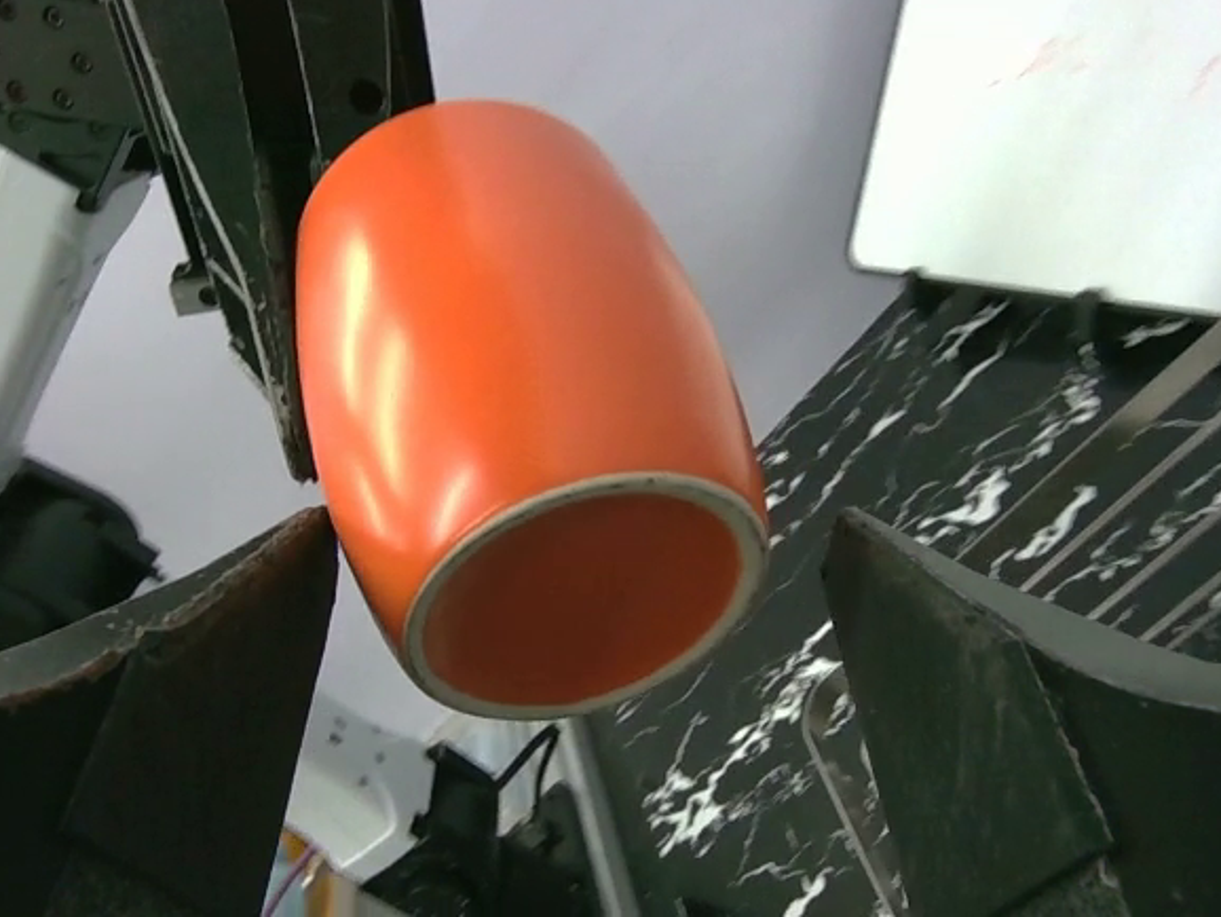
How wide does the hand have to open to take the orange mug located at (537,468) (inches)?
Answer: 2.5 inches
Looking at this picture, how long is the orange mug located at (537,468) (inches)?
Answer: 4.5 inches
